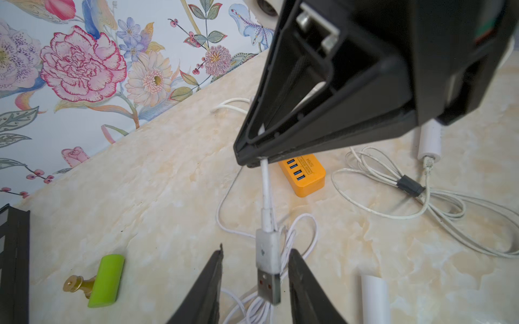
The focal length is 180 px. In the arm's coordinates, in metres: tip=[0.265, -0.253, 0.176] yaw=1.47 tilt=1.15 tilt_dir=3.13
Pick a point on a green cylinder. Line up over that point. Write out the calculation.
Green cylinder: pixel (103, 296)
Spot straight below the gripper: (257, 260)
Offset right in the picture ≈ -0.239 m
Offset up in the picture ≈ -0.003 m
Picture right, in the arm's axes = (cos(yaw), sin(yaw)) = (cos(1.47), sin(1.47)) = (0.101, 0.995)
Picture up, in the arm's axes = (-sin(yaw), cos(yaw)) = (-0.995, 0.101)
Move = offset right × picture right + offset up × picture up = -0.239 × (0.101, 0.995) + (-0.003) × (-0.995, 0.101) = (-0.021, -0.238) m
Goal = tip + move = (0.265, -0.253) + (-0.021, -0.238) = (0.244, -0.491) m
Distance to move = √((-0.021)² + (-0.238)²) = 0.239 m
Lined up before the move (within 0.02 m)? 0.239 ≥ 0.02, so no
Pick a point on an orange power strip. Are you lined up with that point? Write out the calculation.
Orange power strip: pixel (303, 170)
Spot straight below the gripper: (257, 260)
Offset right in the picture ≈ 0.045 m
Offset up in the picture ≈ 0.135 m
Picture right, in the arm's axes = (cos(yaw), sin(yaw)) = (cos(1.47), sin(1.47)) = (0.101, 0.995)
Picture up, in the arm's axes = (-sin(yaw), cos(yaw)) = (-0.995, 0.101)
Move = offset right × picture right + offset up × picture up = 0.045 × (0.101, 0.995) + 0.135 × (-0.995, 0.101) = (-0.130, 0.058) m
Goal = tip + move = (0.265, -0.253) + (-0.130, 0.058) = (0.135, -0.195) m
Distance to move = √((-0.130)² + 0.058²) = 0.142 m
Lined up (within 0.02 m)? 0.142 ≥ 0.02, so no
